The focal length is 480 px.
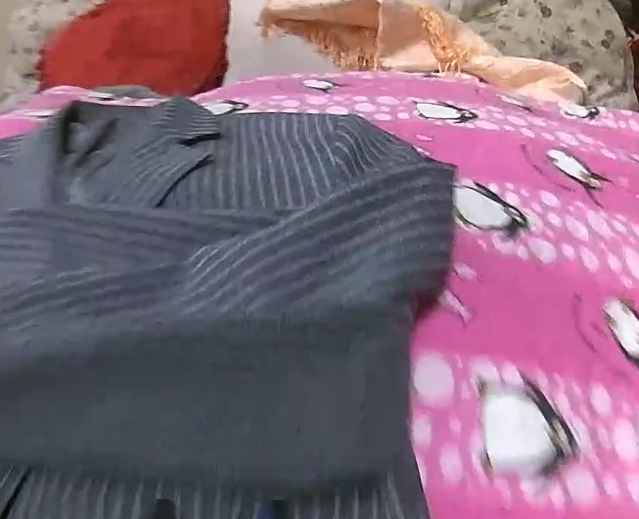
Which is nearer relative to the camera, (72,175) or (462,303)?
(462,303)

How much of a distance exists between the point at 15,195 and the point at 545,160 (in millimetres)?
379

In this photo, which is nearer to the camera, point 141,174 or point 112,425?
point 112,425

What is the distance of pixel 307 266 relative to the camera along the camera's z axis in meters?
0.23

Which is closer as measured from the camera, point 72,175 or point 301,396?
point 301,396

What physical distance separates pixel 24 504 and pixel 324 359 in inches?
5.57

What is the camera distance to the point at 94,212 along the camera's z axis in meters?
0.27

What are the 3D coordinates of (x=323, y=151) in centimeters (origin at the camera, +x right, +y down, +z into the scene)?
(0.4, -6.6, 28.5)

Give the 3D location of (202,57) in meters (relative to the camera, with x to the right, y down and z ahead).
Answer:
(-0.178, -0.363, 0.765)

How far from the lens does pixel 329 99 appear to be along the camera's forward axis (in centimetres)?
40.9

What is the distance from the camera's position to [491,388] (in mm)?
201

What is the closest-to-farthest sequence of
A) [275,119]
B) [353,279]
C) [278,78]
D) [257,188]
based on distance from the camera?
[353,279], [257,188], [275,119], [278,78]

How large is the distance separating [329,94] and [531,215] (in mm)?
224

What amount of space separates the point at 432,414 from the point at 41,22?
3.675 feet

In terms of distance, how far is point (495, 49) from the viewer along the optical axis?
63.3cm

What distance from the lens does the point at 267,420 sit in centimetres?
17.5

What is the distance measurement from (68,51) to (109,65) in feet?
0.34

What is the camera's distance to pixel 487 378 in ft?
0.67

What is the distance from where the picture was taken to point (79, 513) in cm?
14.8

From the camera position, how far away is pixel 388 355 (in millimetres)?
191

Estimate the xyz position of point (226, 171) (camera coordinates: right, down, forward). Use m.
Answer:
(-0.054, -0.056, 0.288)

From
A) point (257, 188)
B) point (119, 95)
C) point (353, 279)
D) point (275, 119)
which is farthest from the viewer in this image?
point (119, 95)

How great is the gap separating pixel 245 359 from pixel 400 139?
0.19 meters
